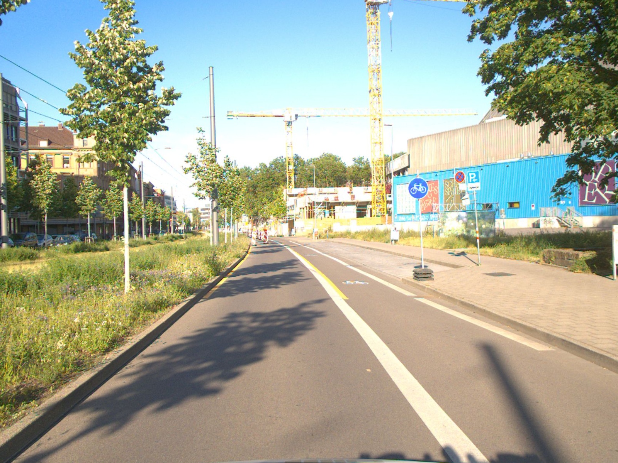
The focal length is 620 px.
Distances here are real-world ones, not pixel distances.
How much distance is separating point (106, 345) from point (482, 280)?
443 inches

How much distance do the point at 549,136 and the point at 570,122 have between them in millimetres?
1853

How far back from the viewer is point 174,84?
1334 cm

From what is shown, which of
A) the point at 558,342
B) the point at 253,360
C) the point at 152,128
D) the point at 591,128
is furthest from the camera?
the point at 591,128

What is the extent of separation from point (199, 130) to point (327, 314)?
2191 cm

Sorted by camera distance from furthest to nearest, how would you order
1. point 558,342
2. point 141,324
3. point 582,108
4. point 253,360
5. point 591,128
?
point 591,128
point 582,108
point 141,324
point 558,342
point 253,360

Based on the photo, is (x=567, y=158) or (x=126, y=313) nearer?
(x=126, y=313)

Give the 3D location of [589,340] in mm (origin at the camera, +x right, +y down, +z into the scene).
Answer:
(3528, 1311, 7884)

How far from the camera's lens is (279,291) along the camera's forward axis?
15.3 meters

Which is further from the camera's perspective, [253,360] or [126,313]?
[126,313]

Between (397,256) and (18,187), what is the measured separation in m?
46.2

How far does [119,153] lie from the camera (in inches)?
514

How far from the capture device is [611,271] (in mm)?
16153

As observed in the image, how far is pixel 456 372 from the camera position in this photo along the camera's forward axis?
6.71 meters

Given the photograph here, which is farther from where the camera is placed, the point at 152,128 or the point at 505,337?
the point at 152,128

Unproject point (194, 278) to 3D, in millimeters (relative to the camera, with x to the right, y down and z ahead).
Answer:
(-2874, 1130, 15572)

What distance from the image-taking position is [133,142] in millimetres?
13181

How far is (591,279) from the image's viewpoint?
1478 centimetres

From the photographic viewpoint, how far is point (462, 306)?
1268 cm

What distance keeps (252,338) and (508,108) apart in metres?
14.8

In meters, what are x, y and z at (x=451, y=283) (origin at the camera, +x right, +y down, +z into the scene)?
(3.64, 1.27, 15.94)

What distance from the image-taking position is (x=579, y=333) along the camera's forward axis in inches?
331

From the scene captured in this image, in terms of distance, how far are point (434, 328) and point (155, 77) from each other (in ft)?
27.0
